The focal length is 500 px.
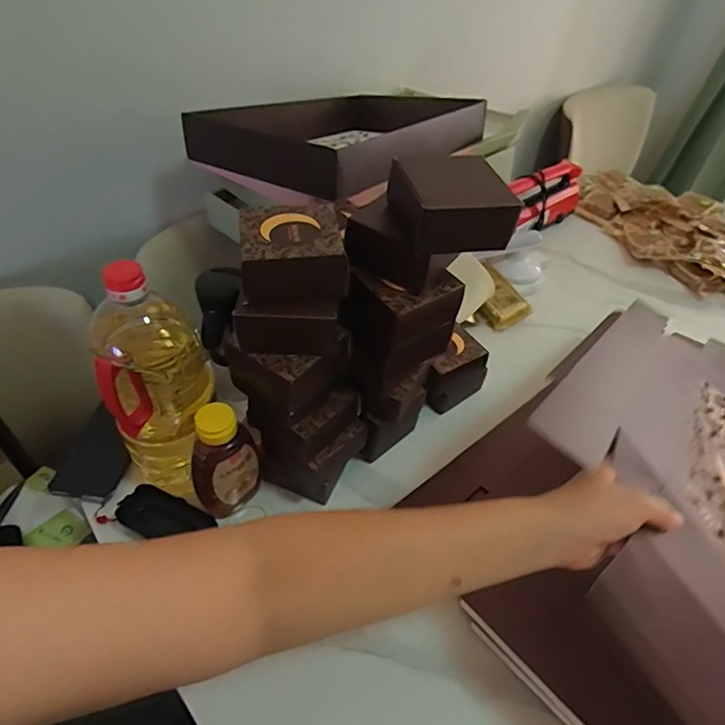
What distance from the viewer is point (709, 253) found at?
37.93 inches

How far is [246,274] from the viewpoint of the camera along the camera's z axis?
1.395 ft

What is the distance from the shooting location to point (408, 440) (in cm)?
68.8

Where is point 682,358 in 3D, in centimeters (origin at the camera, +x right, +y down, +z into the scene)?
(47.6, -0.6, 74.9)

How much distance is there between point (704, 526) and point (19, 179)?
0.819m

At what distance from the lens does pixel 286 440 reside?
21.71 inches

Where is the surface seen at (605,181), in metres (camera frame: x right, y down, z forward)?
(0.566, -0.421, 1.175)

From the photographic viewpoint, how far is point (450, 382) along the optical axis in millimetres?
678

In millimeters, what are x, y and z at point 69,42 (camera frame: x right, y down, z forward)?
(-227, -248, 392)

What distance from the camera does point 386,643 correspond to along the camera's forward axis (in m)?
0.512

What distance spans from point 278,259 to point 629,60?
157.2 cm

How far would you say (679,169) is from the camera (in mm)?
1684

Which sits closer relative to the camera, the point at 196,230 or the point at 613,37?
the point at 196,230

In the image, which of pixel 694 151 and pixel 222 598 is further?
pixel 694 151

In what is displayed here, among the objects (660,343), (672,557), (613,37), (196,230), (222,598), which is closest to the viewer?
(222,598)

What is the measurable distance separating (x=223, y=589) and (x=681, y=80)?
2172 mm

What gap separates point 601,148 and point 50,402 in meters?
1.626

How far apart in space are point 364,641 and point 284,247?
39.6cm

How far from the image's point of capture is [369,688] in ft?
1.637

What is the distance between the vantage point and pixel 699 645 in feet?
1.203

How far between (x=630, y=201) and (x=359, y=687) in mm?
1102

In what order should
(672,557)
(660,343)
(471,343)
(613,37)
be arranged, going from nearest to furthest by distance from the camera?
(672,557) → (471,343) → (660,343) → (613,37)

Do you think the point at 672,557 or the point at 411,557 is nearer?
the point at 411,557
